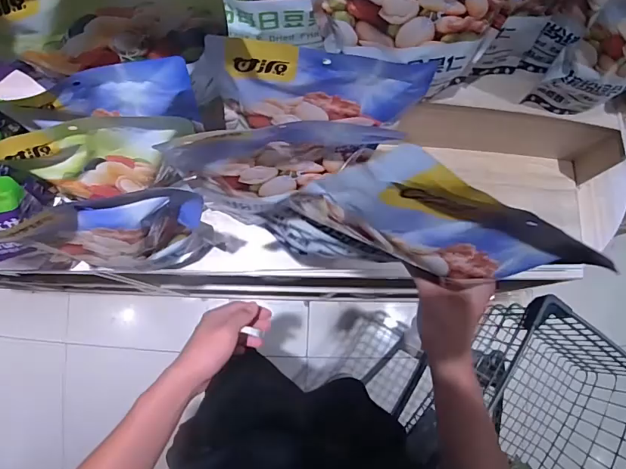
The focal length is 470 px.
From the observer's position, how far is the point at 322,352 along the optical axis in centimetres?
135.9

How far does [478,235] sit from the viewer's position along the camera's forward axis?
28.7 centimetres

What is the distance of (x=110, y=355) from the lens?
133.4cm

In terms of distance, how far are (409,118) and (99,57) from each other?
374 millimetres

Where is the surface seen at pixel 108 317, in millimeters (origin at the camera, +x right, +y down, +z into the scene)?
(-633, 261, 1339)

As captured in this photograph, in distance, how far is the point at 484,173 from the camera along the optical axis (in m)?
0.65

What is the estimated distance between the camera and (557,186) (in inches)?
27.30

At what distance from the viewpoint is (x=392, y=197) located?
24.3 centimetres

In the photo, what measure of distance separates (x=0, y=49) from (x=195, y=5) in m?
0.17

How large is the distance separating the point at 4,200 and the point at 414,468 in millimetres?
481

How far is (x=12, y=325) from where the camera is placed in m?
1.27

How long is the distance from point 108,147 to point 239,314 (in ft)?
0.76

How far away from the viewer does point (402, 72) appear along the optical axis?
0.41m

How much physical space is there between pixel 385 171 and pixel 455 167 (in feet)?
1.48

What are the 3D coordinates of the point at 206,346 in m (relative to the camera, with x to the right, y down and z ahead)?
(-0.110, 0.118, 0.469)

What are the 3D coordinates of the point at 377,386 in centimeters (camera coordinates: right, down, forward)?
(21.1, 44.6, 134.5)

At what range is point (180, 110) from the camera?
0.45 m
